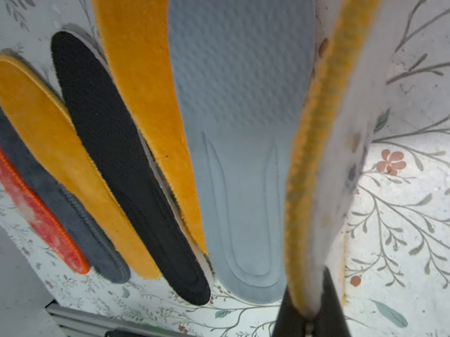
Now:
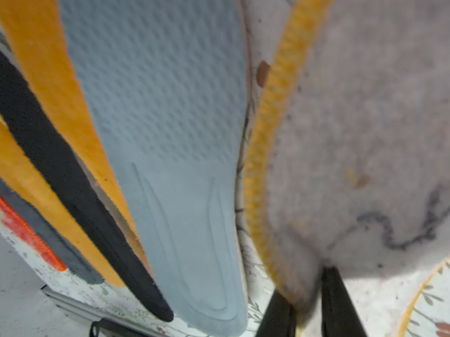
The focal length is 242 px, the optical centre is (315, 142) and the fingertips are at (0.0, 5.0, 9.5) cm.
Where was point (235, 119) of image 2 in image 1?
[301, 85]
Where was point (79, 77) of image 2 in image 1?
[173, 58]
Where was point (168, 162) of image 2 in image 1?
[236, 128]
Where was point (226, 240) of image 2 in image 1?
[278, 200]
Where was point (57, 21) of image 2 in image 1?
[160, 16]
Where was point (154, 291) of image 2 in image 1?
[191, 273]
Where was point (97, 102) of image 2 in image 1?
[182, 79]
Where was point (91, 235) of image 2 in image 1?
[133, 221]
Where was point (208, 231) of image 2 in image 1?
[266, 192]
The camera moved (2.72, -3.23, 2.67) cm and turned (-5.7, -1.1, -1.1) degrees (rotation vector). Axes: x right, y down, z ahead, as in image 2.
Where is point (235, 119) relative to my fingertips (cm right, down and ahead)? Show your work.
Same point in image 1: (301, 85)
Lens distortion: small
Without the rotation = (301, 85) rotated by (5.7, 1.1, 1.1) degrees = (307, 59)
Parallax in x = 307 - 235 = 72 px
Pixels from centre = 307 - 315 = -8 px
Depth = (focal length × move right - pixels from centre × move ahead) / parallax = (242 × 2.72 - (-8) × 2.67) / 72 = (658.24 - (-21.36)) / 72 = 679.6 / 72 = 9.4 cm
Right of the camera = (x - centre x) × depth / focal length = (235 - 315) × 9.4 / 242 = -3.1 cm
Down from the camera = (y - centre y) × depth / focal length = (119 - 142) × 9.4 / 242 = -0.9 cm
From the fingertips = (right, down, depth) - fingertips = (-3.1, -0.9, 9.4) - (0.0, 5.0, 9.5) = (-3.1, -5.9, -0.1) cm
Between the fingers? no
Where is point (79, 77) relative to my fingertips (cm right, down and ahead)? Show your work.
Same point in image 1: (173, 58)
Lens distortion: small
Without the rotation = (173, 58) rotated by (5.7, 1.1, 1.1) degrees = (175, 28)
Parallax in x = 175 - 79 = 96 px
Pixels from centre = 175 - 315 = -140 px
Depth = (focal length × move right - pixels from centre × move ahead) / parallax = (242 × 2.72 - (-140) × 2.67) / 96 = (658.24 - (-373.8)) / 96 = 1032.04 / 96 = 10.8 cm
Right of the camera ≈ -10.6 cm
Down from the camera ≈ -2.7 cm
From the fingertips = (right, down, depth) - fingertips = (-10.6, -2.7, 10.8) - (0.0, 5.0, 9.5) = (-10.6, -7.7, 1.3) cm
Between the fingers? no
